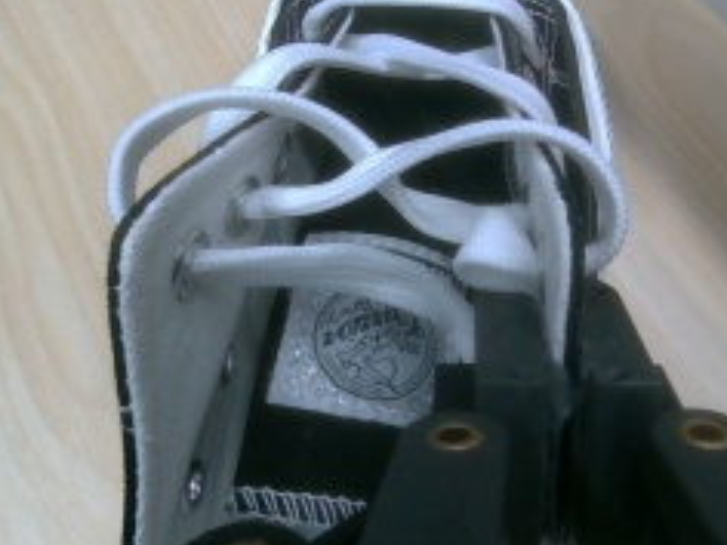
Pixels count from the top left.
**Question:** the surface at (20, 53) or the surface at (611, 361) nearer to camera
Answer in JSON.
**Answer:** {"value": "surface at (611, 361)"}

